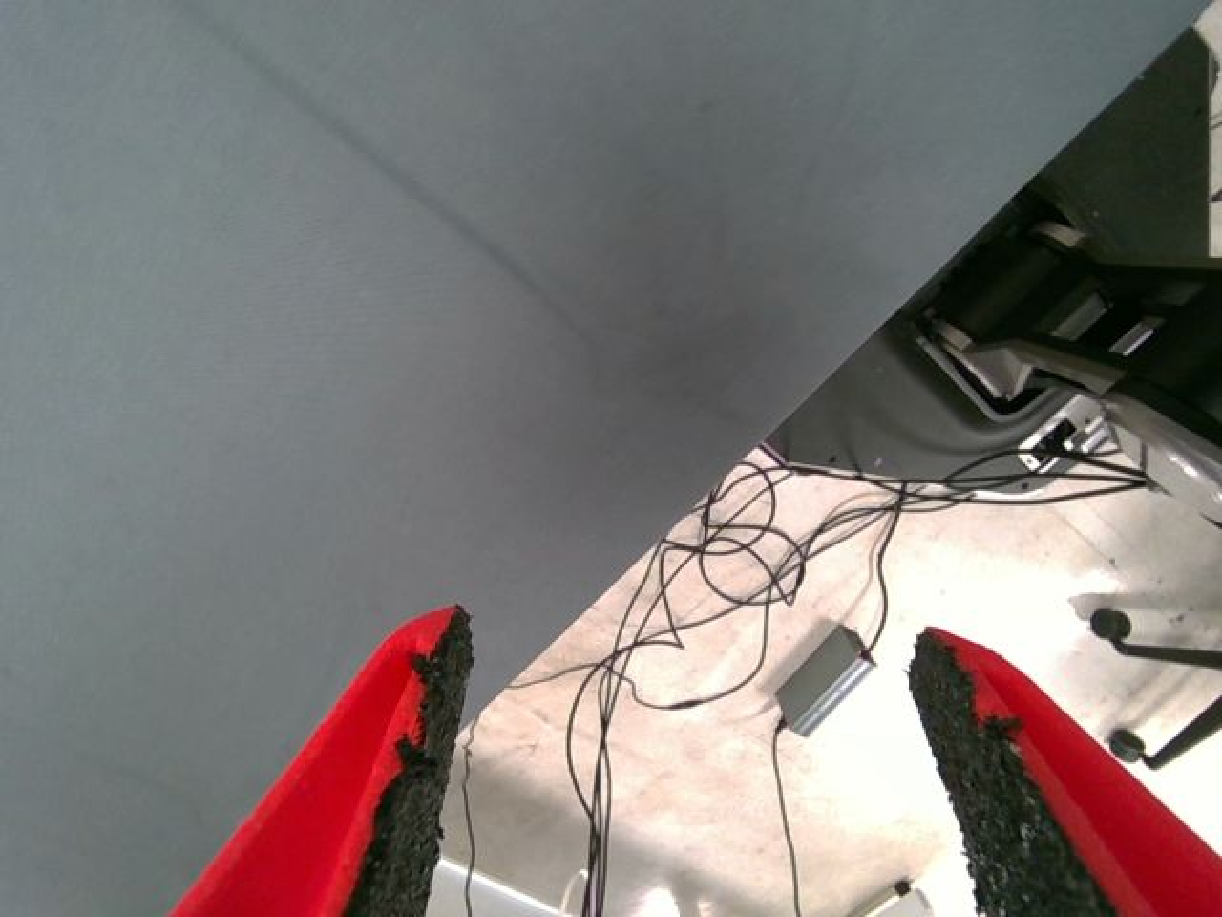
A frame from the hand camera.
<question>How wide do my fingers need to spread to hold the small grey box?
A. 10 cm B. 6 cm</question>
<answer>A</answer>
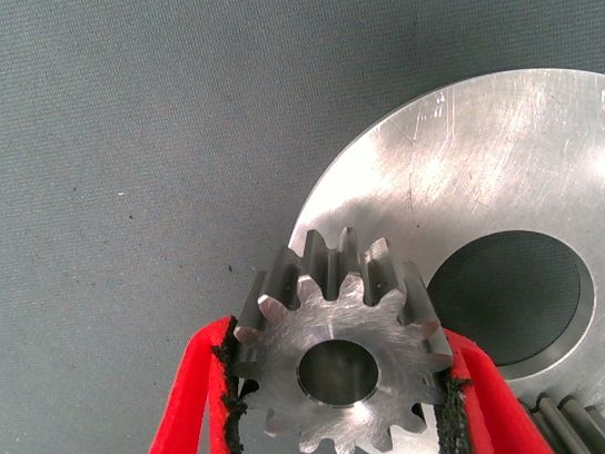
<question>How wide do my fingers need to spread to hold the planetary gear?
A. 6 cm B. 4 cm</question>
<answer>B</answer>
